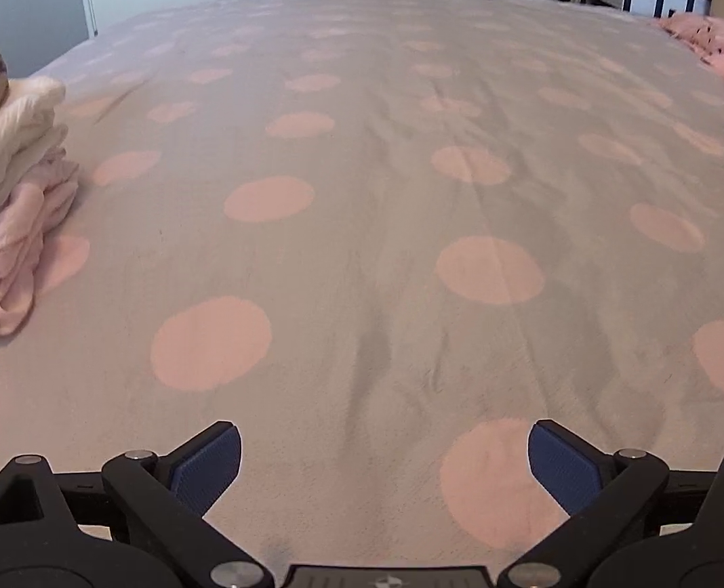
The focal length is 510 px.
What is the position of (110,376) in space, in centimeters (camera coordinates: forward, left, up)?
(26.3, 14.4, -4.6)

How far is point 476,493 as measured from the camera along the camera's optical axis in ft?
0.686

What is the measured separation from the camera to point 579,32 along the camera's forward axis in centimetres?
93.1

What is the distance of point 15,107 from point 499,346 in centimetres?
37.9

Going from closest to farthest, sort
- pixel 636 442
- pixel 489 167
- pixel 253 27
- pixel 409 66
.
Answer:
pixel 636 442, pixel 489 167, pixel 409 66, pixel 253 27

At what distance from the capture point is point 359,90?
0.585m

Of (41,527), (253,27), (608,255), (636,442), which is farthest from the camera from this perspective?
(253,27)

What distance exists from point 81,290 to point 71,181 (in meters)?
0.139

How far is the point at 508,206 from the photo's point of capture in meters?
0.385

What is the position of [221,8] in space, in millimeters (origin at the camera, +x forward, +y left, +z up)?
(1142, 376, 748)

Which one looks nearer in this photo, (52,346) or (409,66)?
(52,346)

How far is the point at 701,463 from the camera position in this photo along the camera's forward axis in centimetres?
20.9

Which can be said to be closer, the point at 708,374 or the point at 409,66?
the point at 708,374

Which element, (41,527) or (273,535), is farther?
(273,535)

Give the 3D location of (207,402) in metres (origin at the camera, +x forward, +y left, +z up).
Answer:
(0.250, 0.080, -0.056)

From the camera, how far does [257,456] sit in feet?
0.741

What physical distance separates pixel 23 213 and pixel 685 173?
1.994 feet

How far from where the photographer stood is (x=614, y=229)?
365 millimetres

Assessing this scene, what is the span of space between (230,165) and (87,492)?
393 millimetres

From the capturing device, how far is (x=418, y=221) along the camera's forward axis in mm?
367

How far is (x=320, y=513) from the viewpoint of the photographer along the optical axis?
205 mm

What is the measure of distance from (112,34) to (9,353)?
1166 millimetres
